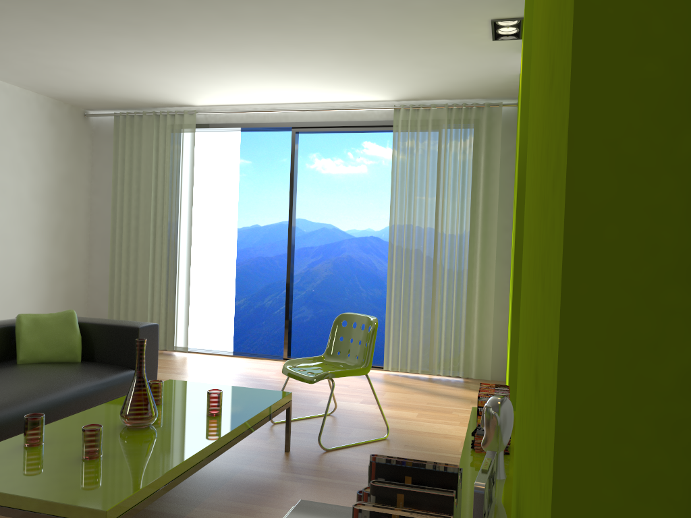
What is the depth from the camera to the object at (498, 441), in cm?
221.8
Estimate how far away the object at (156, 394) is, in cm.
313.3
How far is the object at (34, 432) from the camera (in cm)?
245.6
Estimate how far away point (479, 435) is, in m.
2.50
